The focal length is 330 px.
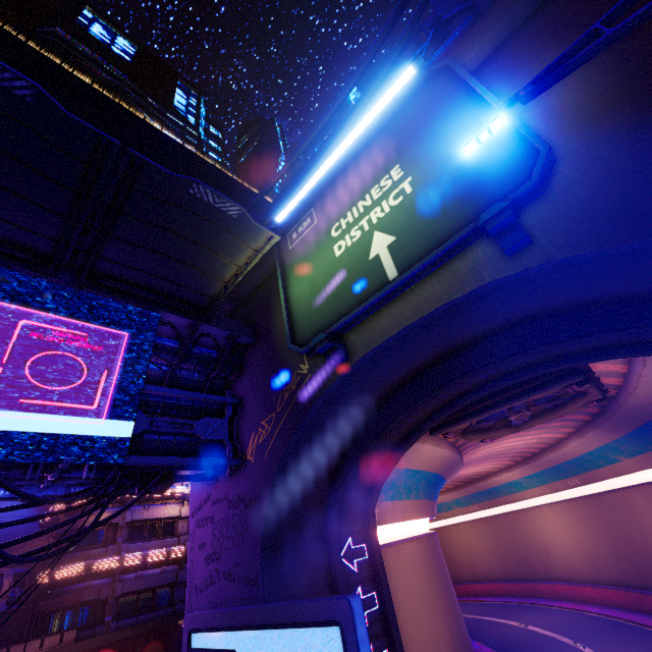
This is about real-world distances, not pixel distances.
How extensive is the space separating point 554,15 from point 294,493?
14350 mm

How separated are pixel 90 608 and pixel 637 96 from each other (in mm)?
37160

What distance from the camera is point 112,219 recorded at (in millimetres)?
7992

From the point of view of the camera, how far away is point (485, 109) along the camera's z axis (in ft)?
24.3

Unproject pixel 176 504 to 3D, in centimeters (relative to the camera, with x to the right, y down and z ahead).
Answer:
(-1358, 1627, 2967)

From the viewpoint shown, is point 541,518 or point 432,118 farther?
point 541,518

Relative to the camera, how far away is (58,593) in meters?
23.1

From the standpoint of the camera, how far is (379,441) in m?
11.0

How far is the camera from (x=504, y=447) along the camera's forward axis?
26047 mm

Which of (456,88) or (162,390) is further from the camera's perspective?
(162,390)

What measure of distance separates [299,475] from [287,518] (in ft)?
4.18

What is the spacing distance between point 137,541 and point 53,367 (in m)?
26.2

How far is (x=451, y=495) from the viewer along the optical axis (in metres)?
42.0

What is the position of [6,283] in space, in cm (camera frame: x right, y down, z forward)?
(-768, -102, 784)

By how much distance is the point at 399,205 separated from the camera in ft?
27.8

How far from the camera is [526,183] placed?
6.08 m

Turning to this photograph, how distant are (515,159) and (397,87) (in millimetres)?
4676

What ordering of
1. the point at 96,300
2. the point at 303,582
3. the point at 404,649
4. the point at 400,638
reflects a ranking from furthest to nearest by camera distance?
the point at 404,649 → the point at 400,638 → the point at 303,582 → the point at 96,300

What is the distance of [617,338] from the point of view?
8.27 metres

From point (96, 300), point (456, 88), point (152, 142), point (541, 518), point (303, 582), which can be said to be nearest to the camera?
point (456, 88)

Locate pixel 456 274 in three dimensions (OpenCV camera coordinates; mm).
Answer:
(2991, -1176, 7449)

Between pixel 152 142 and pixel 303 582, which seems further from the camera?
pixel 152 142

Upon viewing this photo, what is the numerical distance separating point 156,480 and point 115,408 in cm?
306
